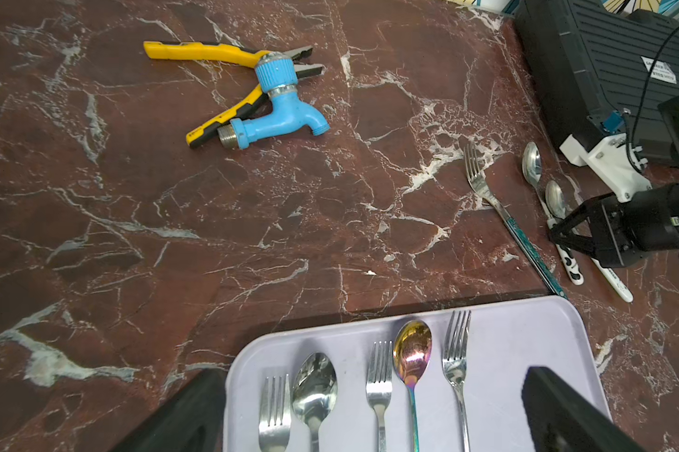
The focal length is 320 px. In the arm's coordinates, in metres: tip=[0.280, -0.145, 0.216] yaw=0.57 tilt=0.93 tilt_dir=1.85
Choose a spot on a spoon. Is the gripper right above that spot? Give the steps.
Spoon: at (316, 378)
Where the gripper would land: (287, 360)
Error right in the image ≈ 0.019 m
Error up in the image ≈ -0.012 m
Image right, in the arm's axes = (cos(yaw), sin(yaw)) = (cos(0.57), sin(0.57)) = (0.842, 0.540)
Image up, in the arm's axes = (-sin(yaw), cos(yaw)) = (-0.540, 0.842)
Move = error right * image right + error up * image up = 0.019 * (0.842, 0.540) + (-0.012) * (-0.540, 0.842) = (0.022, 0.000) m
Target = tip + move = (0.280, -0.145) + (0.022, 0.000) = (0.302, -0.145) m
Distance to move = sqrt(0.022^2 + 0.000^2) = 0.022 m
Lined up (within 0.02 m)? 0.022 >= 0.02, so no
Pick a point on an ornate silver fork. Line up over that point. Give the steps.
Ornate silver fork: at (379, 387)
Where the gripper would land: (287, 360)
Error right in the image ≈ 0.082 m
Error up in the image ≈ -0.023 m
Image right, in the arm's axes = (cos(yaw), sin(yaw)) = (cos(0.57), sin(0.57)) = (0.842, 0.540)
Image up, in the arm's axes = (-sin(yaw), cos(yaw)) = (-0.540, 0.842)
Move = error right * image right + error up * image up = 0.082 * (0.842, 0.540) + (-0.023) * (-0.540, 0.842) = (0.081, 0.025) m
Target = tip + move = (0.280, -0.145) + (0.081, 0.025) = (0.361, -0.120) m
Distance to move = sqrt(0.081^2 + 0.025^2) = 0.085 m
Lined up already (within 0.02 m)? 0.085 >= 0.02, so no
